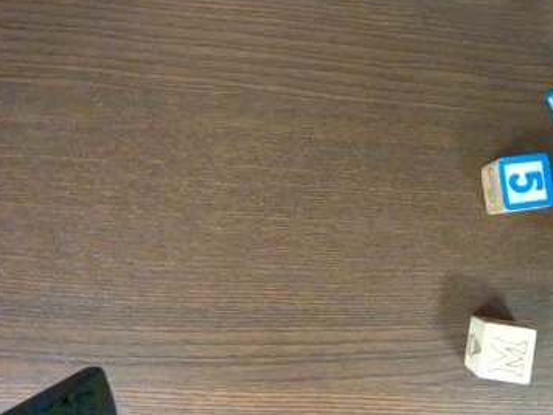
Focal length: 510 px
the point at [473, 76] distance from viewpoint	30.3cm
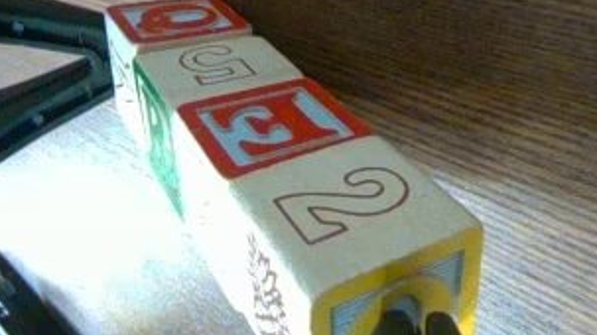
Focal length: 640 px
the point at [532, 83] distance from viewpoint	11.1cm
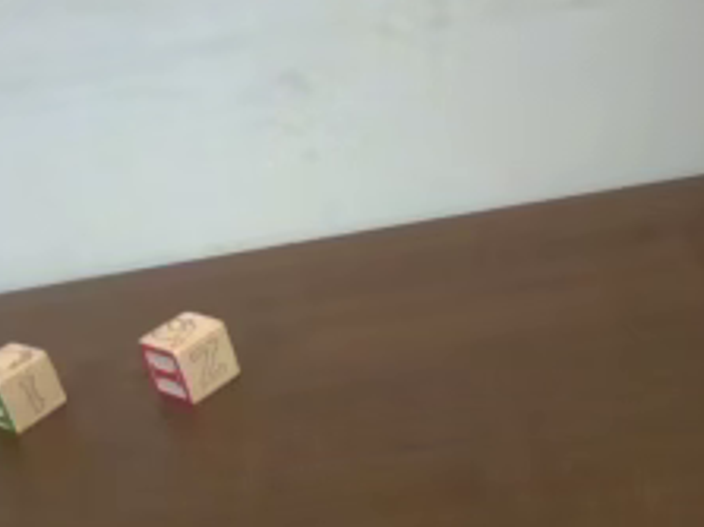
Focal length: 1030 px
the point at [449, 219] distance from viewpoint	63.4cm
